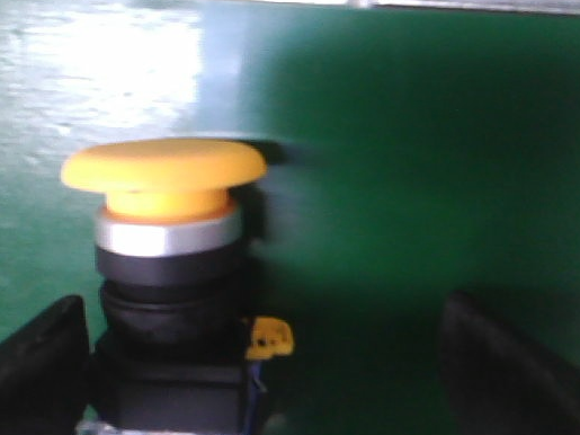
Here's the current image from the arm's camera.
> How far apart, point to point, are the spot at pixel 118,267 and the spot at pixel 433,54 in millimetres? Reply in plain English.
The Euclidean distance from the spot at pixel 118,267 to the spot at pixel 433,54 measures 80 millimeters.
> How far apart, point to point, are the spot at pixel 358,289 and the spot at pixel 232,32 in millimetres? Reply in plain English.
The Euclidean distance from the spot at pixel 358,289 to the spot at pixel 232,32 measures 66 millimeters.
> How far apart, point to point, are the spot at pixel 63,149 and the spot at pixel 223,372 in millimetres? Reply in plain English.
The Euclidean distance from the spot at pixel 63,149 to the spot at pixel 223,372 measures 65 millimeters.
> What is the depth value of the spot at pixel 232,32 in millimetres? Reply in plain English.
The spot at pixel 232,32 appears at a camera distance of 121 millimeters.
> Give me the depth of the spot at pixel 63,149. Answer in millimetres. Reply in plain English.
From the lens, the spot at pixel 63,149 is about 128 millimeters away.
